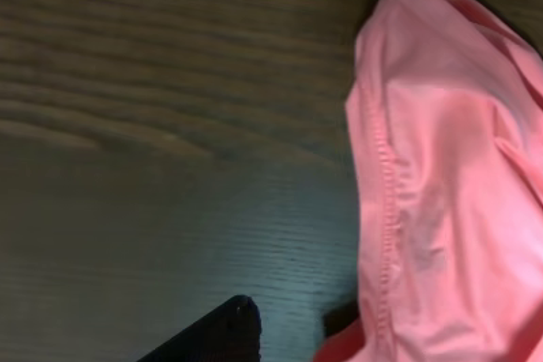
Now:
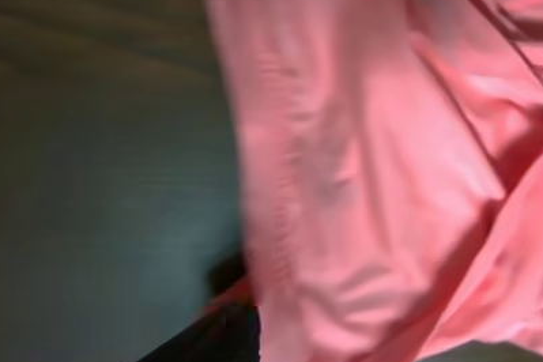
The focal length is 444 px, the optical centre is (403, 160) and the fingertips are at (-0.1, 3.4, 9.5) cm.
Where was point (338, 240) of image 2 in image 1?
[429, 299]
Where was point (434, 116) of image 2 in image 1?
[515, 201]
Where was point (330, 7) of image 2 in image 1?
[434, 116]
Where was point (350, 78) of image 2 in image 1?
[447, 168]
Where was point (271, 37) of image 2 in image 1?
[389, 137]
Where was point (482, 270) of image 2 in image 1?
out of view
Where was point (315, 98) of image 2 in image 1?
[418, 182]
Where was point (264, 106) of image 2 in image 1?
[378, 187]
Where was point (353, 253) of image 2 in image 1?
[441, 312]
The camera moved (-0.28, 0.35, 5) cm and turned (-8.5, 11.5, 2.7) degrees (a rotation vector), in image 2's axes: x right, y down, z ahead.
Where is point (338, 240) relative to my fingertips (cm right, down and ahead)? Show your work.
In image 1: (429, 299)
Lens distortion: small
Corrected for the turn = (429, 299) rotated by (8.5, -11.5, -2.7) degrees = (345, 231)
Shift in y = 231 − 240 = -9 px, too small to triangulate
Estimated depth ≈ 21.8 cm
Right of the camera = (x − centre x) × depth / focal length = (338 − 403) × 21.8 / 444 = -3.2 cm
Down from the camera = (y − centre y) × depth / focal length = (240 − 160) × 21.8 / 444 = 3.9 cm
Offset = (right, down, depth) − fingertips = (-3.2, 3.9, 21.8) − (-0.1, 3.4, 9.5) = (-3.1, 0.5, 12.3) cm
If I closed now, would that point be between the fingertips? no
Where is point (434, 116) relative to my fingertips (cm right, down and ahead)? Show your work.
In image 1: (515, 201)
Lens distortion: small
Corrected for the turn = (515, 201) rotated by (8.5, -11.5, -2.7) degrees = (424, 131)
Shift in y = 131 − 116 = 15 px
Pixels from centre = 131 − 160 = -29 px
Depth = (focal length × move down − pixels from centre × move ahead) / shift = (444 × 0.35 − (-29) × 5) / 15 = (155.4 − (-145)) / 15 = 300.4 / 15 = 20.0 cm
Right of the camera = (x − centre x) × depth / focal length = (434 − 403) × 20.0 / 444 = 1.4 cm
Down from the camera = (y − centre y) × depth / focal length = (116 − 160) × 20.0 / 444 = -2.0 cm
Offset = (right, down, depth) − fingertips = (1.4, -2.0, 20.0) − (-0.1, 3.4, 9.5) = (1.5, -5.4, 10.5) cm
If I closed now, would that point be between the fingertips? no
